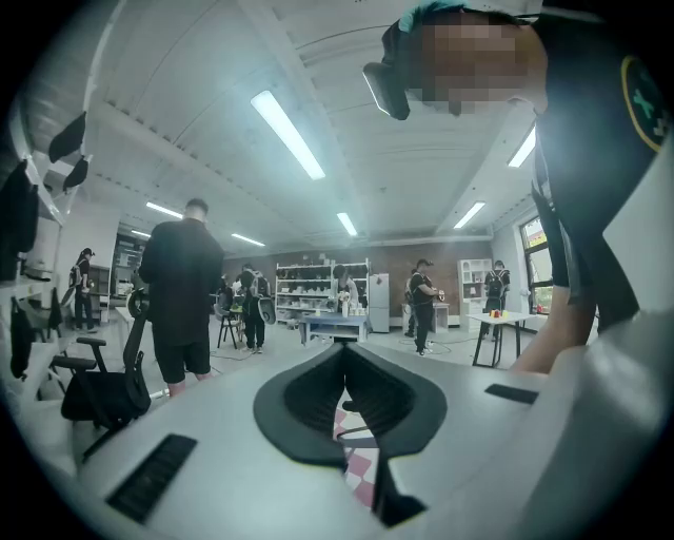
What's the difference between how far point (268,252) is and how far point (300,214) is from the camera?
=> 5.2 ft
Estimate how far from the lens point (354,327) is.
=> 7.1 ft
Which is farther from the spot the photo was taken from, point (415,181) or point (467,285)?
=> point (467,285)
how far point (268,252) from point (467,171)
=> 18.8 ft
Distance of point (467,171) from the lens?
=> 6.3 ft
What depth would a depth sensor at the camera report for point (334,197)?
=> 9.7 ft
